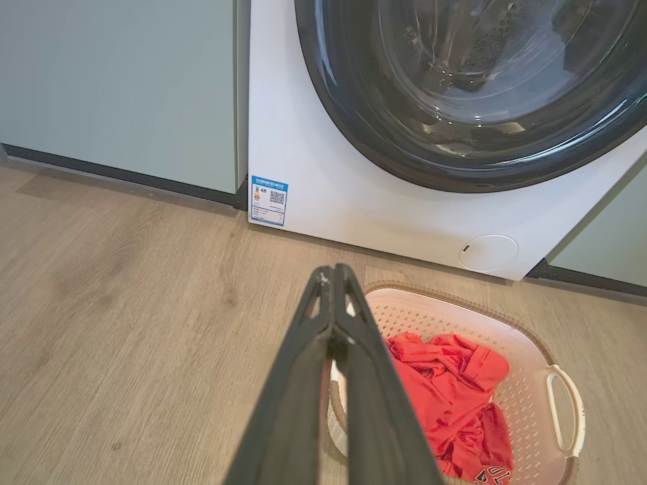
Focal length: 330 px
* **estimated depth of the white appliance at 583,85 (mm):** 415
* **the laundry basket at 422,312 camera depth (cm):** 50.1
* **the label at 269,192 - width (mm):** 66
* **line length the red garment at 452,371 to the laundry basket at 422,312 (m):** 0.093
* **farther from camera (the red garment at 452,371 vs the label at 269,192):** label
